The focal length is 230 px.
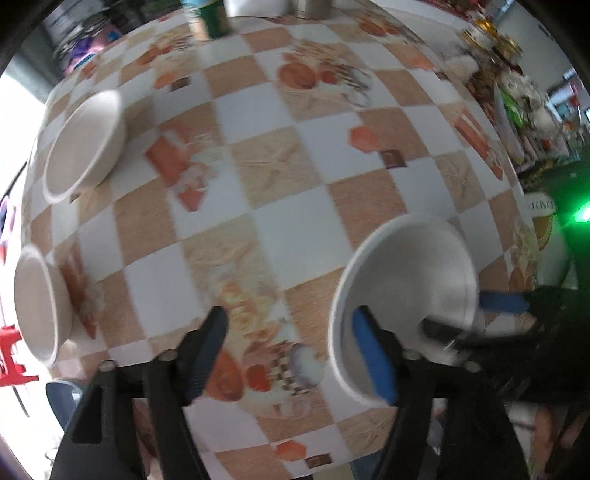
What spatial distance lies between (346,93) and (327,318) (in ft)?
0.709

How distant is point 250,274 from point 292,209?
59 mm

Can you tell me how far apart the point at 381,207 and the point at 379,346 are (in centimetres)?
12.8

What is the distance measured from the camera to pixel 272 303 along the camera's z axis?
0.545ft

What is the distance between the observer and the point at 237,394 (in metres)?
0.157

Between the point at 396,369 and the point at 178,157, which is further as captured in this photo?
the point at 178,157

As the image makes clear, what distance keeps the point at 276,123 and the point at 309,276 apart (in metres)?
0.136

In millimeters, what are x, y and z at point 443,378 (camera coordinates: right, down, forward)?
(58, 48, 62)

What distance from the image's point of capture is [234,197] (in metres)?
0.173

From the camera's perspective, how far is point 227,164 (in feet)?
0.575

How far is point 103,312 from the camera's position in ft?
0.513

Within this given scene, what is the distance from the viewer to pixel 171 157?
17.3 cm

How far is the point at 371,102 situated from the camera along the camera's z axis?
189 millimetres

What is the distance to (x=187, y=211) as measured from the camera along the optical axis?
170 mm

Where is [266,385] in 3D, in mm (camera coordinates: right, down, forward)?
(-19, 107, 159)

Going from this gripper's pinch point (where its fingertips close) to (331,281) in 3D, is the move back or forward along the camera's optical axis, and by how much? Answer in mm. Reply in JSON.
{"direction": "forward", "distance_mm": 39}

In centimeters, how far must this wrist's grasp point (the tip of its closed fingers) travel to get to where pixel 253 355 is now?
6.1

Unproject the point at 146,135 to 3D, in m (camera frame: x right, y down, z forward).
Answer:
(-0.146, -0.118, 0.174)

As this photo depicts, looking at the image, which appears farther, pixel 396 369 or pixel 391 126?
pixel 391 126

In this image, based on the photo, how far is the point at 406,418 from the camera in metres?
0.048

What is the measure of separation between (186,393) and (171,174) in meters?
0.175

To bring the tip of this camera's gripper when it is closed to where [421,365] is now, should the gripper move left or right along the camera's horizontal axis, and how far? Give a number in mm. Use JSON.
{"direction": "right", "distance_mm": 50}

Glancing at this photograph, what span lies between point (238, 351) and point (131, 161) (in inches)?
8.01

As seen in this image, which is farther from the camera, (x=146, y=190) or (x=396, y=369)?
(x=146, y=190)

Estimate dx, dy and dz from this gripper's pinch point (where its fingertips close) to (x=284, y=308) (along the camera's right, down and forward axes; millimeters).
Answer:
(-5, 7, 35)
